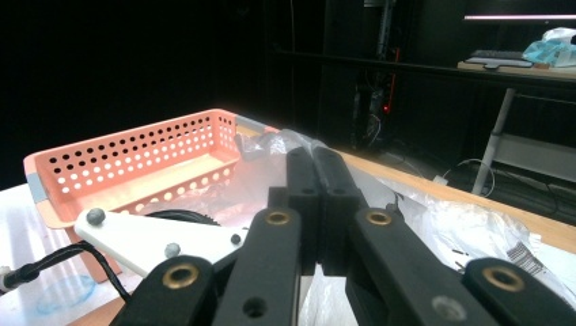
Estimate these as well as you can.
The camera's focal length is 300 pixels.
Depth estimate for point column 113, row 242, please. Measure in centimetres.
9.9 cm
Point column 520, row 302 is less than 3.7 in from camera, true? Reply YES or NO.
YES
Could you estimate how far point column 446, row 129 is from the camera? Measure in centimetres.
174.9 cm
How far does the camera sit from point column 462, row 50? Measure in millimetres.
1723 mm
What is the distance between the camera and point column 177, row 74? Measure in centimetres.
129.1 cm
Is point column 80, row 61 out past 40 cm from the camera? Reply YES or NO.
YES
